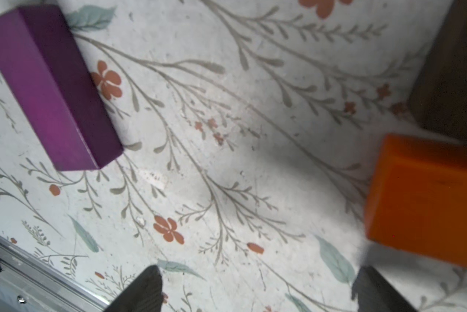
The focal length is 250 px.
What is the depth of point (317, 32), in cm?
7.1
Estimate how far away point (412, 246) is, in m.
0.074
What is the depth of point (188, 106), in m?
0.095
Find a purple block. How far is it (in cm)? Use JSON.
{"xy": [29, 41], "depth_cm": 8.6}
